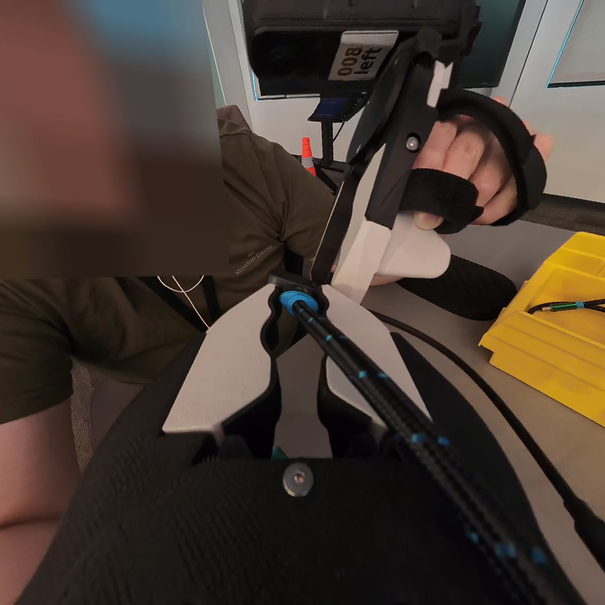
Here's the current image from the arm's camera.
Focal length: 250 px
### Let me check the distance from point (533, 437) to the yellow bin at (540, 343). Answer in meters. Roughly is fine. Tell me briefly.
The real-world distance between point (533, 437) and the yellow bin at (540, 343) is approximately 0.10 m.

### hey which is further back, point (533, 437) or point (499, 528)
Tell me briefly.
Seen from the camera, of point (533, 437) and point (499, 528) the further one is point (533, 437).

### How far is point (365, 214) from me, looking through this camera, in meters? Roughly is fine. Tell me briefly.
The depth of point (365, 214) is 0.12 m.

### Is it more than 0.4 m from the camera to the yellow bin at (540, 343)?
no

### Is point (430, 287) nearer to the point the photo was taken from than point (78, 302)?
no

### Estimate the camera's range to point (588, 65). Answer in meters. Roughly is fine. Tell me briefly.
Along the camera's viewing axis, point (588, 65) is 1.71 m out.

